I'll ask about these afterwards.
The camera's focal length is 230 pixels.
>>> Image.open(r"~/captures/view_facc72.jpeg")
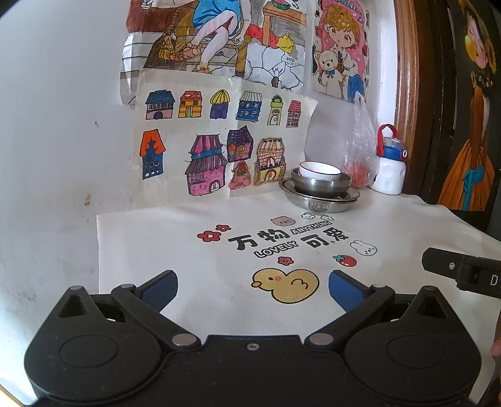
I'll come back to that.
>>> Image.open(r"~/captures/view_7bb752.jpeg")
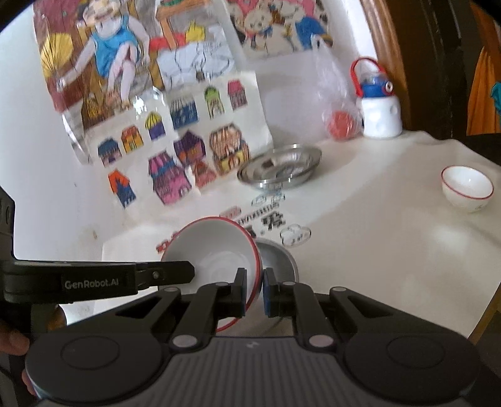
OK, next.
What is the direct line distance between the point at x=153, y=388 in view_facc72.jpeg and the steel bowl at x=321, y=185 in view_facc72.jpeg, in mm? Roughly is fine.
423
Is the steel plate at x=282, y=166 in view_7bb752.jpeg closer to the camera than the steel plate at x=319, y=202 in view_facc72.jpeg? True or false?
false
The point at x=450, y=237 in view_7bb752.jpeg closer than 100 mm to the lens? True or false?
false
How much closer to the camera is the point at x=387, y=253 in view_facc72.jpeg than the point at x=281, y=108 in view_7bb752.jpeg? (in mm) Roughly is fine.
188
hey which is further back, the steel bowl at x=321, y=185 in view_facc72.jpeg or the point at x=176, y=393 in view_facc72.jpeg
steel bowl at x=321, y=185 in view_facc72.jpeg
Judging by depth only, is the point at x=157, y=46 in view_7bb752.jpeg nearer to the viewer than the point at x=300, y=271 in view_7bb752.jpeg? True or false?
false
